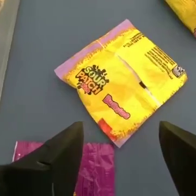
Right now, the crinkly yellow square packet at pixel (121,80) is 4.2 centimetres from the gripper tips.
